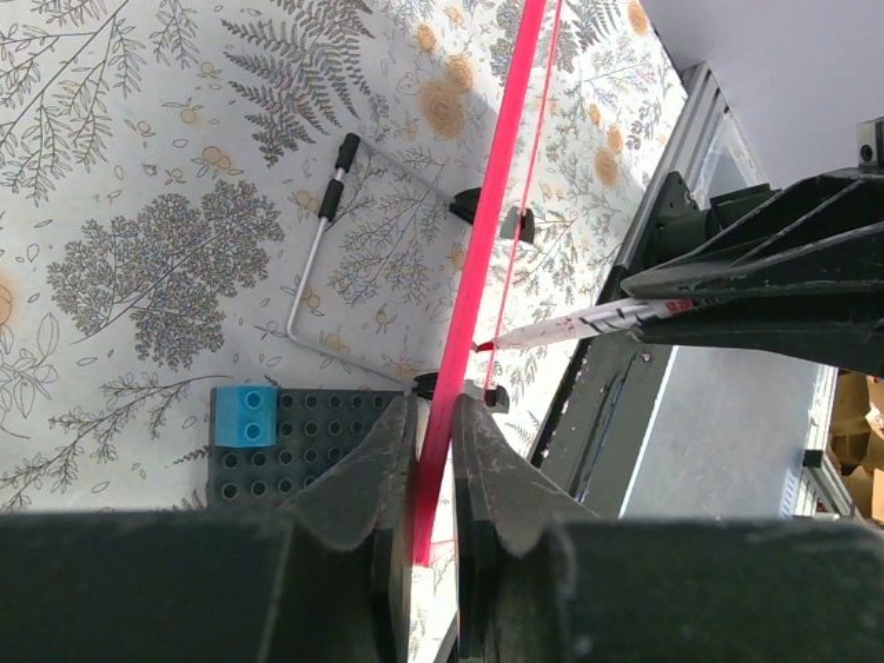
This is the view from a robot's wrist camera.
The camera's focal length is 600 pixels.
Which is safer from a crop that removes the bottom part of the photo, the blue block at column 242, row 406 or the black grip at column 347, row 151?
the black grip
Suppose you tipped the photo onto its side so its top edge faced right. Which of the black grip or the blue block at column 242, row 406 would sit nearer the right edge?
the black grip
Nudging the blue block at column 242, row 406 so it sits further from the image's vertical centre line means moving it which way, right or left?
left
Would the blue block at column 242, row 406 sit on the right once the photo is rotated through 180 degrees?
yes
